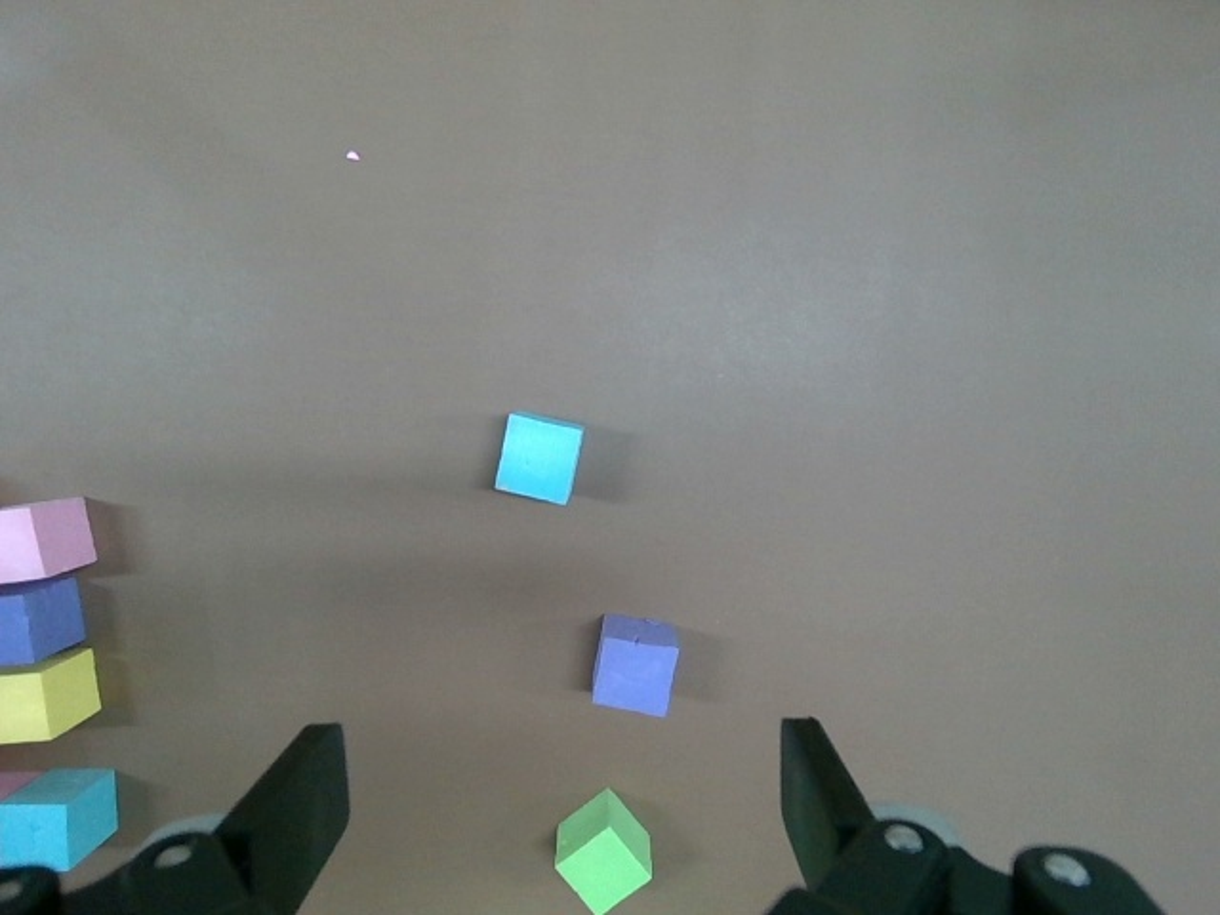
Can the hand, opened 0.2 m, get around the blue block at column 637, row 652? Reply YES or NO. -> YES.
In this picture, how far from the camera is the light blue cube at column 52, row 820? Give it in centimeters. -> That's 61 cm.
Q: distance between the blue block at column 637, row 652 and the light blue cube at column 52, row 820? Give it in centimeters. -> Around 51 cm.
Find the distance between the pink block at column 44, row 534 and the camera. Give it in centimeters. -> It's 60 cm away.
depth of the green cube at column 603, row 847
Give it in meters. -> Its depth is about 0.61 m.
